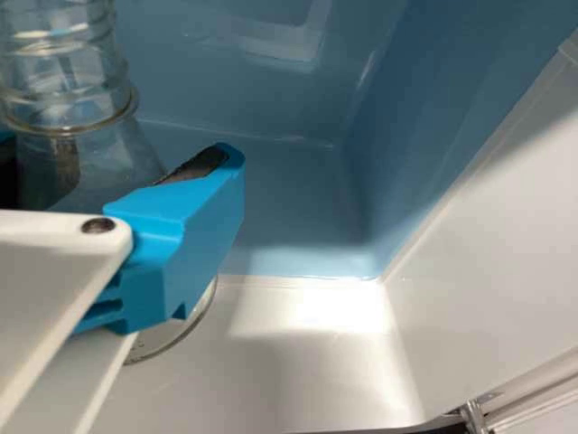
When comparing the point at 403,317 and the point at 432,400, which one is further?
the point at 403,317

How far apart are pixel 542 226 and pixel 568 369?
0.051 m

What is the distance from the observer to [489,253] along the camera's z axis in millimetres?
165

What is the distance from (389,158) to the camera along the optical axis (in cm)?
25.3

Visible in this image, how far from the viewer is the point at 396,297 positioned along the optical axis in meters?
0.231

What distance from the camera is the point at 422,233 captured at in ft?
0.691

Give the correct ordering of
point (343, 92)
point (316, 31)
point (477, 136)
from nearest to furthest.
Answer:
1. point (477, 136)
2. point (316, 31)
3. point (343, 92)

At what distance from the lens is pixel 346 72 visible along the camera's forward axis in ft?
0.925

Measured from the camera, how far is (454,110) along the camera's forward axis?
0.194m

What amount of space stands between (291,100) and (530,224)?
0.194 meters

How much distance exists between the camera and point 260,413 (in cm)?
18.8

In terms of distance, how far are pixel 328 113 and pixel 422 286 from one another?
6.17 inches

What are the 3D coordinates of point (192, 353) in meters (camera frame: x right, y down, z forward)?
(-0.047, 0.069, 0.199)

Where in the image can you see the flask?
(62, 108)

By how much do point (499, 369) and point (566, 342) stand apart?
0.106 feet

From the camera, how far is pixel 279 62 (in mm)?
273

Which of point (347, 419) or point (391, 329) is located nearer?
point (347, 419)

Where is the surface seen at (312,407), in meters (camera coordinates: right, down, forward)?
(0.013, 0.093, 0.195)
